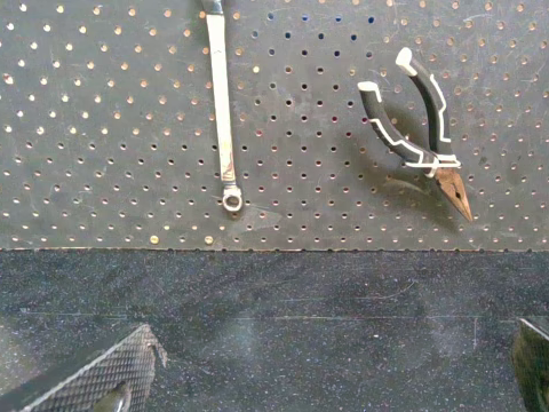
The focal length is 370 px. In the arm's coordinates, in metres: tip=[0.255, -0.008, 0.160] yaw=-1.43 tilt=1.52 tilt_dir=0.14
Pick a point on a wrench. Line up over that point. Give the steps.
Wrench: pixel (220, 103)
Going straight down, the gripper lands: below the image
Offset right in the image ≈ -0.100 m
Offset up in the image ≈ 0.233 m
Image right, in the arm's axes = (cos(yaw), sin(yaw)) = (cos(-1.43), sin(-1.43)) = (0.140, -0.990)
Image up, in the arm's axes = (-sin(yaw), cos(yaw)) = (0.990, 0.140)
Move = offset right * image right + offset up * image up = -0.100 * (0.140, -0.990) + 0.233 * (0.990, 0.140) = (0.217, 0.132) m
New position = tip + move = (0.255, -0.008) + (0.217, 0.132) = (0.472, 0.124) m
Length of the move = sqrt(0.217^2 + 0.132^2) = 0.254 m
Lined up before moving (within 0.02 m)? 0.254 >= 0.02, so no
